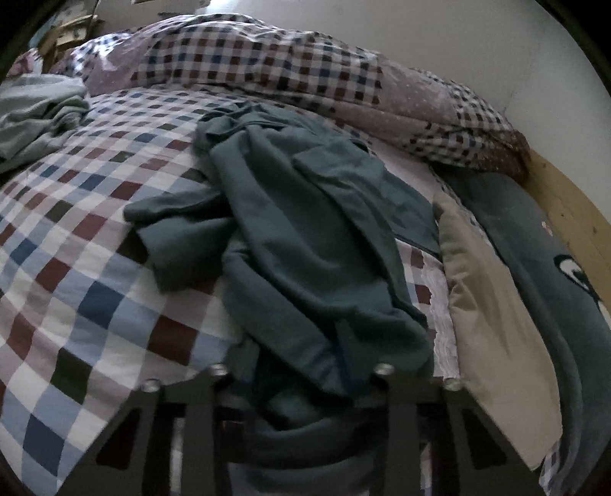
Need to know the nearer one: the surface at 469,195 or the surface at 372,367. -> the surface at 372,367
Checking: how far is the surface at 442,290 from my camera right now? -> 22.4 centimetres
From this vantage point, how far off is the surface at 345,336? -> 9.7 centimetres
